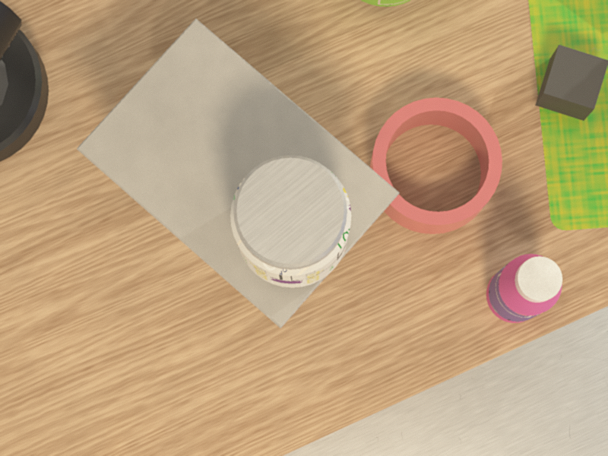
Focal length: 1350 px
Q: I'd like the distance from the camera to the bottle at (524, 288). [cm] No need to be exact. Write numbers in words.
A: Ninety-one centimetres.
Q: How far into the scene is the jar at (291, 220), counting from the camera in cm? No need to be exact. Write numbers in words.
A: Seventy-nine centimetres.
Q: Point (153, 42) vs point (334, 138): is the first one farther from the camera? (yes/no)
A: Yes.
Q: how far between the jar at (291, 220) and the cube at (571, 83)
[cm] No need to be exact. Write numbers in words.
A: Thirty-two centimetres.
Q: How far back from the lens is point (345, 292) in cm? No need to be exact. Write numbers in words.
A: One hundred three centimetres.
